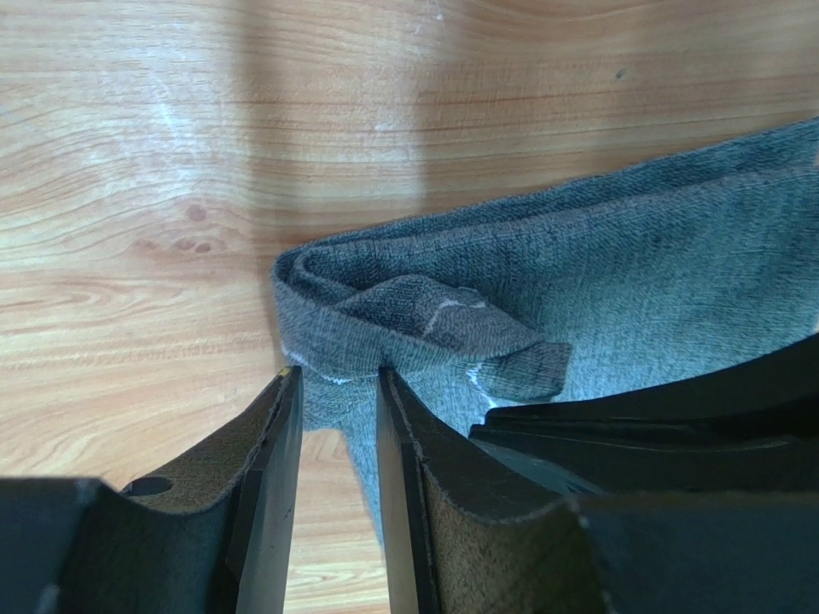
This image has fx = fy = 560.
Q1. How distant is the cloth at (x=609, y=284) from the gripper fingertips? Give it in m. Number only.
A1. 0.092

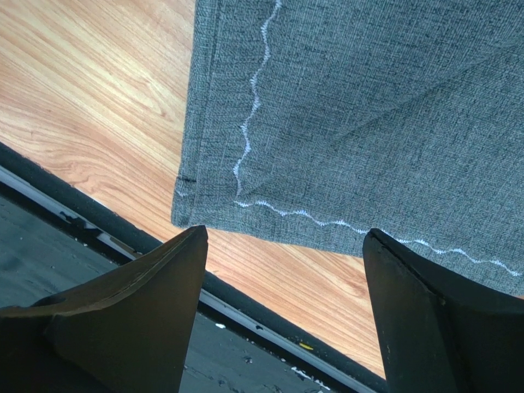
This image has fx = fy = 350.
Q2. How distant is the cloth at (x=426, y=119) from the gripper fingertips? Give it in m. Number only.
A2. 0.088

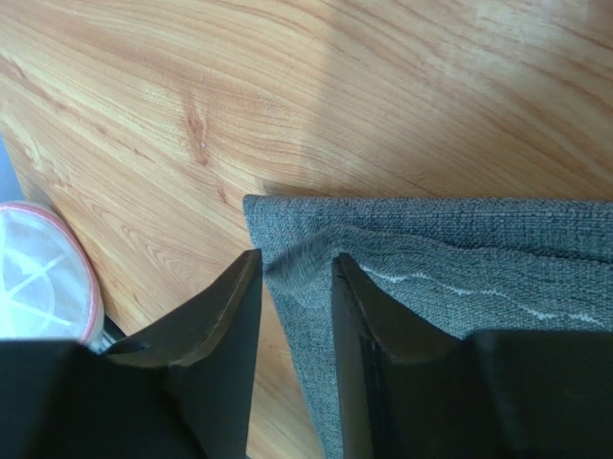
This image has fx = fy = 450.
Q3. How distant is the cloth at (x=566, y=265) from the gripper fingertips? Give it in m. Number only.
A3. 0.078

